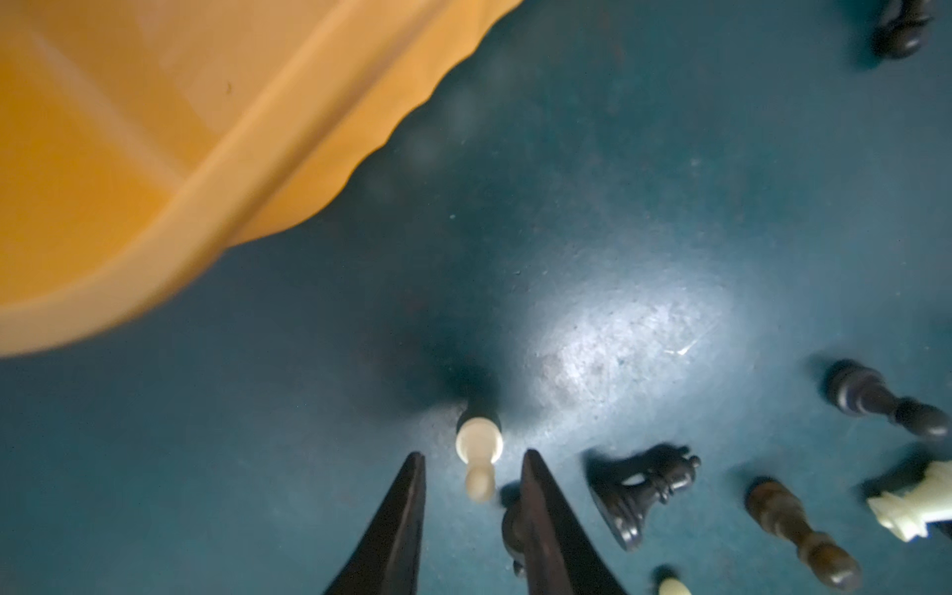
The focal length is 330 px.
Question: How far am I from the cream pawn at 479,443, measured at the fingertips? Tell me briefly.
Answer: Estimated at 0.5 inches.

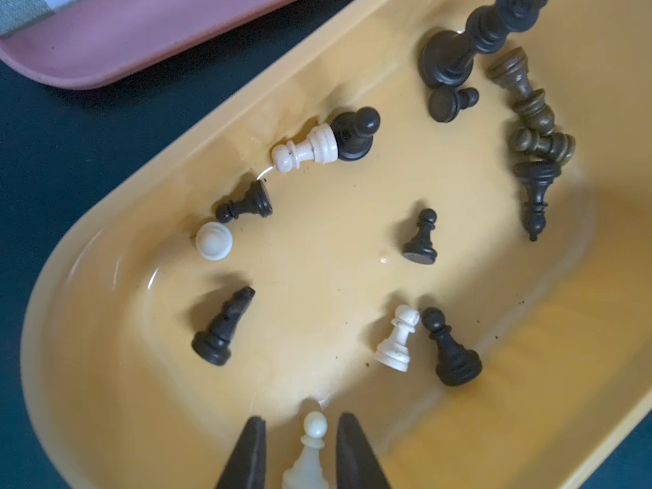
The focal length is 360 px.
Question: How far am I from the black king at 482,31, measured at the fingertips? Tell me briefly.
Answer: Estimated at 6.0 inches.

